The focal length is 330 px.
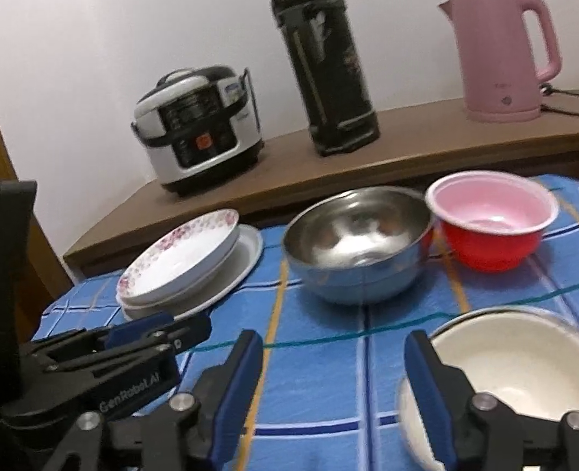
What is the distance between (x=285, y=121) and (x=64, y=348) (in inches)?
29.34

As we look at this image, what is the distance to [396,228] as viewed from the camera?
28.7cm

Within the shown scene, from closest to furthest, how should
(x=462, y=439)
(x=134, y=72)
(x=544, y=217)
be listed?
(x=462, y=439) → (x=544, y=217) → (x=134, y=72)

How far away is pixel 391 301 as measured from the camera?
0.257 meters

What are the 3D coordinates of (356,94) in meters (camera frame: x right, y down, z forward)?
(0.097, -0.219, 0.470)

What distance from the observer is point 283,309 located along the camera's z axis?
0.295m

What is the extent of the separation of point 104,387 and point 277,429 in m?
0.129

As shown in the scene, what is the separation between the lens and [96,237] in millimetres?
597

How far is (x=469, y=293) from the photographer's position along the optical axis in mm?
231

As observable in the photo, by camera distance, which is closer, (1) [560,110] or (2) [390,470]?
(2) [390,470]

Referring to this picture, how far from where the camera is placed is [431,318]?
0.223 m

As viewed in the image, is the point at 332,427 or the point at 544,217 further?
the point at 544,217

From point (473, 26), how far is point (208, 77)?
0.440 m

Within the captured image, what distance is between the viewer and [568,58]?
21.38 inches

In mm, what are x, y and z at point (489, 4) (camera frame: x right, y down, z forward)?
(296, -374, 354)

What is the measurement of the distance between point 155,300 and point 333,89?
0.371 meters

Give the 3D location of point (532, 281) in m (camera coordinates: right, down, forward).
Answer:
(0.193, 0.035, 0.212)

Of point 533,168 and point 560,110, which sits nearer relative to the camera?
point 533,168

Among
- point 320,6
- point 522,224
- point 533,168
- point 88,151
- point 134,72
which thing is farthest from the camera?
point 134,72

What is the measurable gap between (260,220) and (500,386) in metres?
0.388

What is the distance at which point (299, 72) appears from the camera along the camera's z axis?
441mm

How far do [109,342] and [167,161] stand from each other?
1.383 ft

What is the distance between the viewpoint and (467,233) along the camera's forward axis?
0.712ft
